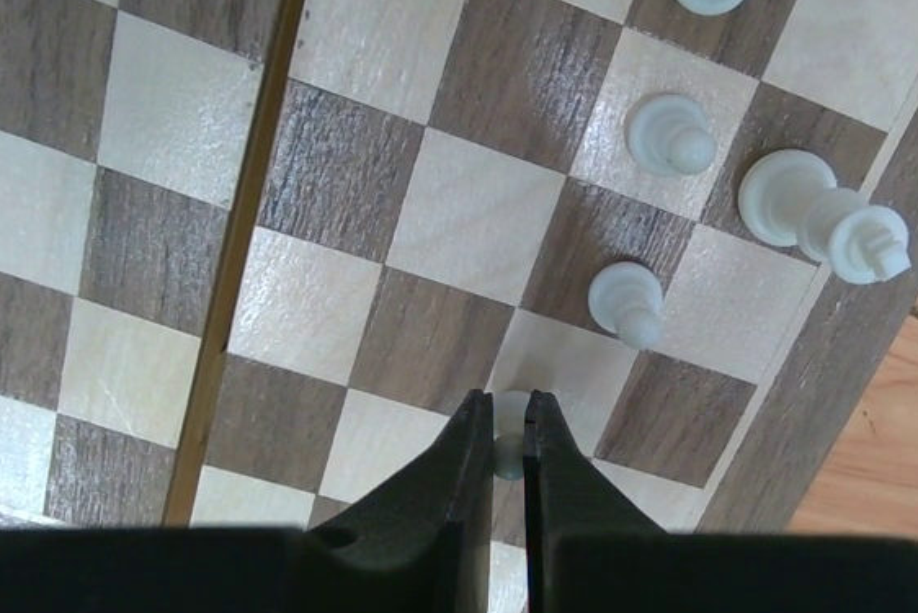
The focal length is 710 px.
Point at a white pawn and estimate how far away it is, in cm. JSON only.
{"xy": [628, 291], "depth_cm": 14.8}
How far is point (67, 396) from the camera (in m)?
0.161
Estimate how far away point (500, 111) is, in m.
0.139
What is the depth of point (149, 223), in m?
0.146
